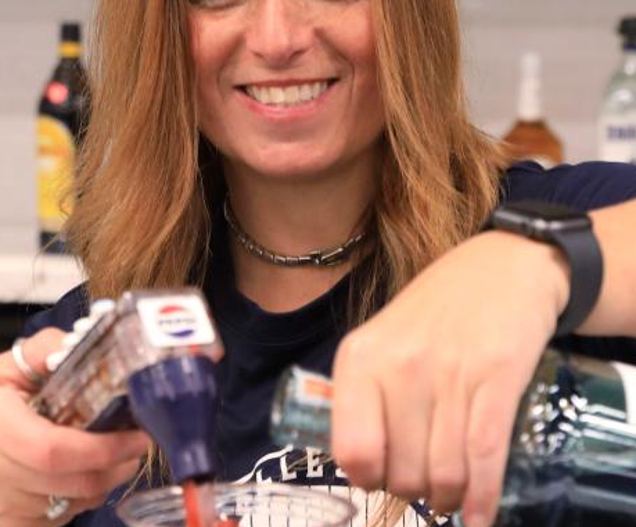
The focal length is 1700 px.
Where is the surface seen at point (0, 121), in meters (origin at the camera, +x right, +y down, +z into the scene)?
(-0.51, -0.23, 2.74)

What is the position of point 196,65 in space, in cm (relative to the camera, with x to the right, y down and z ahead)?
(-10, -15, 133)

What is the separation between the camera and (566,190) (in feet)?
4.24

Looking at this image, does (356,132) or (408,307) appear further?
(356,132)

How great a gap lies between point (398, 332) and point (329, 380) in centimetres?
4

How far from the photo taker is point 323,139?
131 cm

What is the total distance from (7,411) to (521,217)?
0.28 metres

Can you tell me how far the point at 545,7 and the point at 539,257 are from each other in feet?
6.09

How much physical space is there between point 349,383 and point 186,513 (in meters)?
0.09

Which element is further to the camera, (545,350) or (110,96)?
(110,96)

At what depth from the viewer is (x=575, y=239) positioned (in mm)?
879

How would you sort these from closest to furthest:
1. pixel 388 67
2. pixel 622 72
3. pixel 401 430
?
1. pixel 401 430
2. pixel 388 67
3. pixel 622 72

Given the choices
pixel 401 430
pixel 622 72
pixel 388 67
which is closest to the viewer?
pixel 401 430

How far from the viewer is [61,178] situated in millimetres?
2334

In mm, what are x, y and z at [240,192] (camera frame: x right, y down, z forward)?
(-64, -59, 1413)

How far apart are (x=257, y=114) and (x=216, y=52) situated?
0.06 m

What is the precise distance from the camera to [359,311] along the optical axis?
51.5 inches

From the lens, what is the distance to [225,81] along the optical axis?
52.6 inches

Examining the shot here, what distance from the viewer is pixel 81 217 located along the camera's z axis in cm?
140

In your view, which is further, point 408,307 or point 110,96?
point 110,96

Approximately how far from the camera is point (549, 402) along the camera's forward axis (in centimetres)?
79

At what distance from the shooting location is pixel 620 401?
2.48 feet

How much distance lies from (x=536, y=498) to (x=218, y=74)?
2.05 ft
